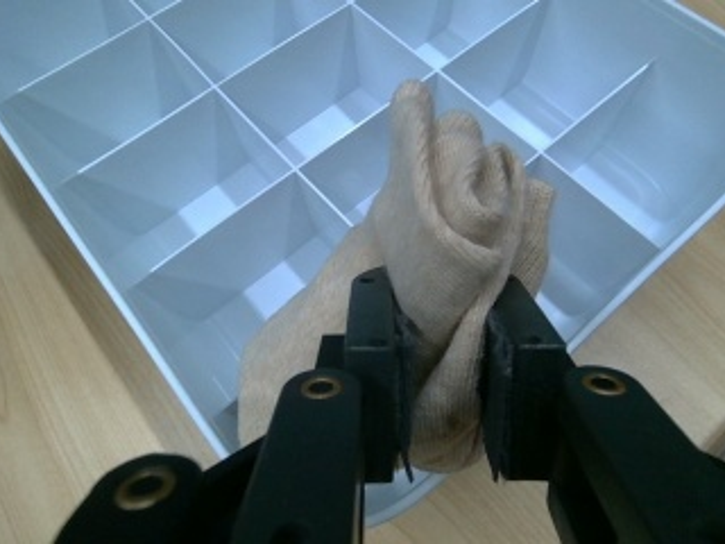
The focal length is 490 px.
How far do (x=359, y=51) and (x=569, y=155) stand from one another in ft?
0.40

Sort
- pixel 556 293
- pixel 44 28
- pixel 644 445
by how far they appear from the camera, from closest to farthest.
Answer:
pixel 644 445, pixel 556 293, pixel 44 28

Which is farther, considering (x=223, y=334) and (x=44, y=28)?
(x=44, y=28)

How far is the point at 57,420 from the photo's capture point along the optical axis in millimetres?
231

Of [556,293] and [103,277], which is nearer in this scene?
[103,277]

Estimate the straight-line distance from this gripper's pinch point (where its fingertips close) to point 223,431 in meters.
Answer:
0.08

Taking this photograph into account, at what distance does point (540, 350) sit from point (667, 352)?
0.613 ft

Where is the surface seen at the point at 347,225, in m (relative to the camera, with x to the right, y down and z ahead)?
(-0.005, -0.018, 0.191)

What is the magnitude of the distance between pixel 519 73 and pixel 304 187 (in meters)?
0.15

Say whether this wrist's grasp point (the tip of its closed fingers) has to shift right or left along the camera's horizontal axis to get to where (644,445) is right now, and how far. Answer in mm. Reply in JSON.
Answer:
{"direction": "right", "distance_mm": 16}

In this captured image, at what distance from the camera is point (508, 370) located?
7.0 cm

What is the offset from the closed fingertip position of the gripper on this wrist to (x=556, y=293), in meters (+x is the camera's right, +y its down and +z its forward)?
(0.077, 0.004, 0.116)

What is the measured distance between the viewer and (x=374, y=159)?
23.8cm

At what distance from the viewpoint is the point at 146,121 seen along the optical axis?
286mm

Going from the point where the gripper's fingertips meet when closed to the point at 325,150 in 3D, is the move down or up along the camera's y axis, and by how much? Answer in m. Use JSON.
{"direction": "up", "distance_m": 0.057}

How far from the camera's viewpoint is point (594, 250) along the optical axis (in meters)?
0.21

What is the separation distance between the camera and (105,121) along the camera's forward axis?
0.27 meters

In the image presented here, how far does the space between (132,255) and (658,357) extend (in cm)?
24.5

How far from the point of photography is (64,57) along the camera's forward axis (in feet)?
0.93

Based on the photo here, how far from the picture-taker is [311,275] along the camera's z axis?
9.56 inches

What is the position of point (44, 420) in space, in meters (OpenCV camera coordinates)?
(-0.145, 0.068, 0.231)

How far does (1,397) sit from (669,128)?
1.110 feet

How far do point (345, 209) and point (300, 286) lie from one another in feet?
0.15

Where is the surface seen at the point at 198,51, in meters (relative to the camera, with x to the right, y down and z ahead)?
(-0.090, -0.122, 0.276)

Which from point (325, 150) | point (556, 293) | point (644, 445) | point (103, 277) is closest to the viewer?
point (644, 445)

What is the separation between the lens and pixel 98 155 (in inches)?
10.98

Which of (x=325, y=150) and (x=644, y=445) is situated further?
(x=325, y=150)
